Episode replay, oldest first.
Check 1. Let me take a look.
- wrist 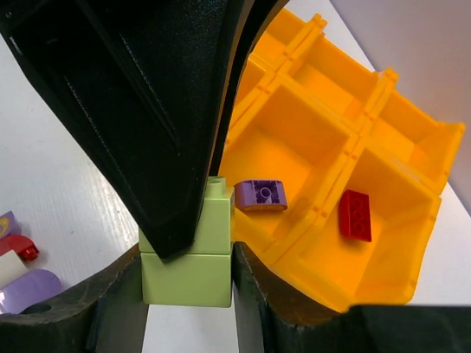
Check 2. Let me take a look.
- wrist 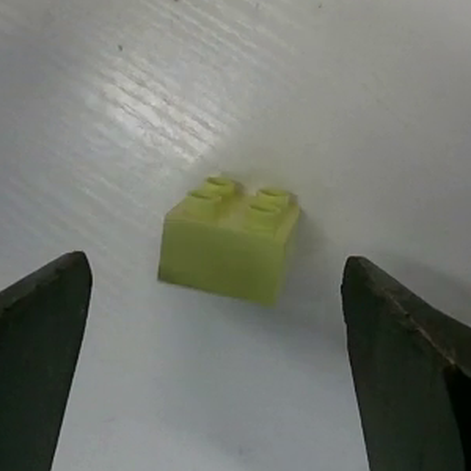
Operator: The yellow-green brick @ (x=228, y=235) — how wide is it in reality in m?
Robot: 0.033
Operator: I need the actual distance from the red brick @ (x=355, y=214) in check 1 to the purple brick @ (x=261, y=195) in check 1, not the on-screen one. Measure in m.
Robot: 0.129
